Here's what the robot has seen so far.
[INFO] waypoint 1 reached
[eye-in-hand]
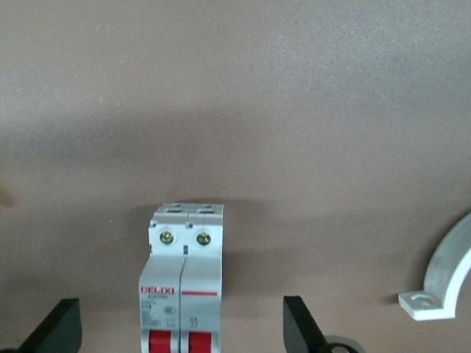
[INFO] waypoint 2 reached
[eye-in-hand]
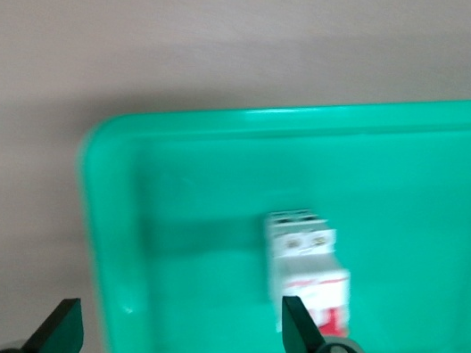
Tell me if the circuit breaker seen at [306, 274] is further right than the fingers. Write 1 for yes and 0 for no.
1

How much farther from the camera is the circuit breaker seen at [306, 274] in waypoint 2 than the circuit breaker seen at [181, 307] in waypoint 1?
5.5 cm.

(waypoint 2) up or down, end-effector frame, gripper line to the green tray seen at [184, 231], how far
Up 0.8 cm.

